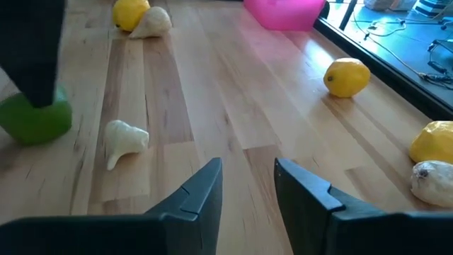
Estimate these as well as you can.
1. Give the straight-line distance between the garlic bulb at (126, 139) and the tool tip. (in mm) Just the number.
125
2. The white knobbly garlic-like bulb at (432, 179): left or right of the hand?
right
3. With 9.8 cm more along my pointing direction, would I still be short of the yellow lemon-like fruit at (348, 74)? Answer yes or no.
Yes.
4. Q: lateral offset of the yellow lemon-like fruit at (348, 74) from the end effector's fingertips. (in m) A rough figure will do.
right by 0.14
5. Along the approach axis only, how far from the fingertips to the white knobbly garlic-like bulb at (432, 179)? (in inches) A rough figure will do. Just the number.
3
